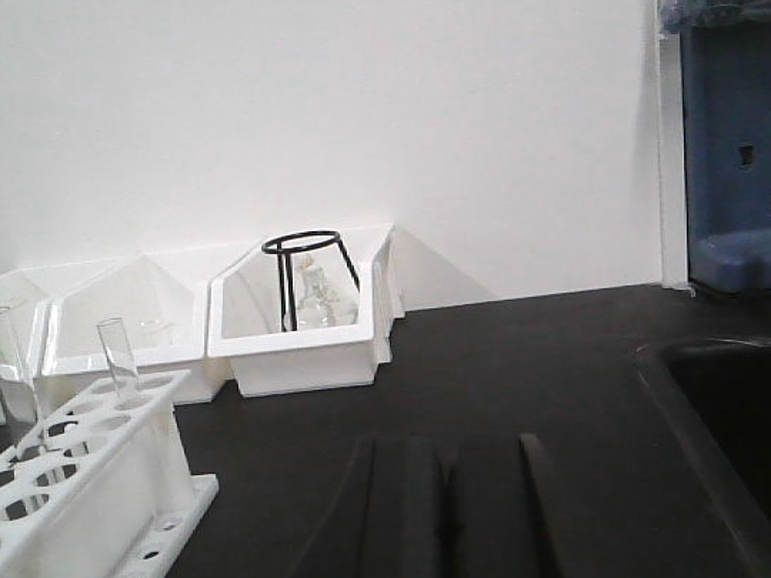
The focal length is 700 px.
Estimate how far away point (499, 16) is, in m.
0.767
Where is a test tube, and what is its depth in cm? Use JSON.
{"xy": [112, 333], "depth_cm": 44.1}
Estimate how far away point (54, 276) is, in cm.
86.4
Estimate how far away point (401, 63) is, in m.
0.785
